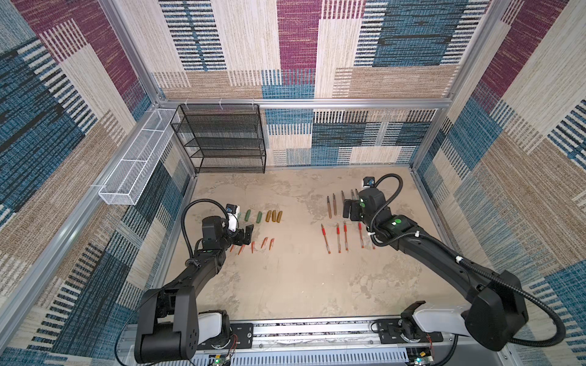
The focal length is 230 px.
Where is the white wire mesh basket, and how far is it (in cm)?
(125, 183), 71.9 cm
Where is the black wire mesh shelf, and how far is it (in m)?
(218, 138), 1.113 m
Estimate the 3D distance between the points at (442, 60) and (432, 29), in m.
0.130
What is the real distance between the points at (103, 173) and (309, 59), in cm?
76.0
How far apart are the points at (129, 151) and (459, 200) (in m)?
1.227
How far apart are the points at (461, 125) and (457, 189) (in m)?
0.255
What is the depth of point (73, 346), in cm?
58.6
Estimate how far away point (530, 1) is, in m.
0.640
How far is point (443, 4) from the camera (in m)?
0.718
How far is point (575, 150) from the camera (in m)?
0.543
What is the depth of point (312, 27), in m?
0.757
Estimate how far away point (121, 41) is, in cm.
75.9
